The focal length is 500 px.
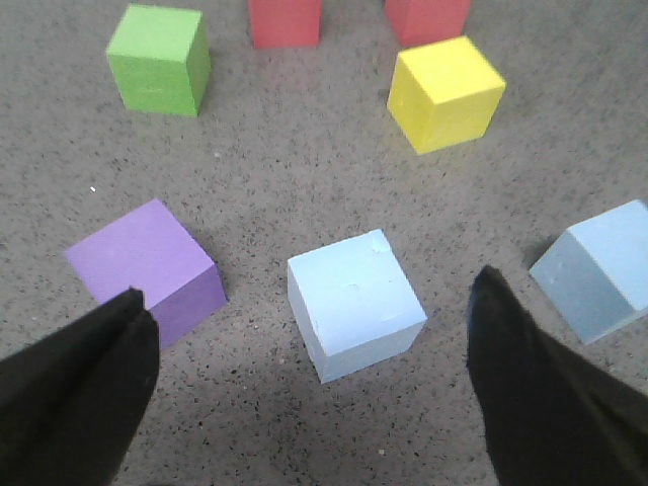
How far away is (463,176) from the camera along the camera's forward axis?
1.292 feet

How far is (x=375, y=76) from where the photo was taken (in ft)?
1.484

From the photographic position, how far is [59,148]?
0.390 m

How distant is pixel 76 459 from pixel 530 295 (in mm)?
316

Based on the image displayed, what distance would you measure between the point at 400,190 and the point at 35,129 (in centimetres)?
29.3

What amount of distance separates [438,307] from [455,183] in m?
0.107

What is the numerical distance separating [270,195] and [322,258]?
108 millimetres

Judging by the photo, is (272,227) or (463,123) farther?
(463,123)

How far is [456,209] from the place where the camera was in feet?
1.233

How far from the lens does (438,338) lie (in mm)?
322

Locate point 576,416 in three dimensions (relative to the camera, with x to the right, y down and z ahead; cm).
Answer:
(3.7, 2.9, 7.3)

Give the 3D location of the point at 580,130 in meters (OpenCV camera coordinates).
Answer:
(0.218, -0.077, 0.427)

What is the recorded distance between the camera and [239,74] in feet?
1.462

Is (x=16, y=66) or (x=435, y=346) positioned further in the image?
(x=16, y=66)

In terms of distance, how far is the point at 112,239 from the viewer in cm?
28.2

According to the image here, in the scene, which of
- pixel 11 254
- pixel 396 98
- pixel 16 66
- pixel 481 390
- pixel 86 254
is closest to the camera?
pixel 481 390

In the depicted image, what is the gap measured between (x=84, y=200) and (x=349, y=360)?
8.94 inches

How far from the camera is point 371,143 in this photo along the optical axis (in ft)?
1.340

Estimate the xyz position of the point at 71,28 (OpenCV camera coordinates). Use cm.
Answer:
(-23.7, -17.9, 46.8)

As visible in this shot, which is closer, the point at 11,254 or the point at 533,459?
the point at 533,459

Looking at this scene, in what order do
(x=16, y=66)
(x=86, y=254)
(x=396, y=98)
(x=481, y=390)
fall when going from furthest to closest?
(x=16, y=66) → (x=396, y=98) → (x=86, y=254) → (x=481, y=390)

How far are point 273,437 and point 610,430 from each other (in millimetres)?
248

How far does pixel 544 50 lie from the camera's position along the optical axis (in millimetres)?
483
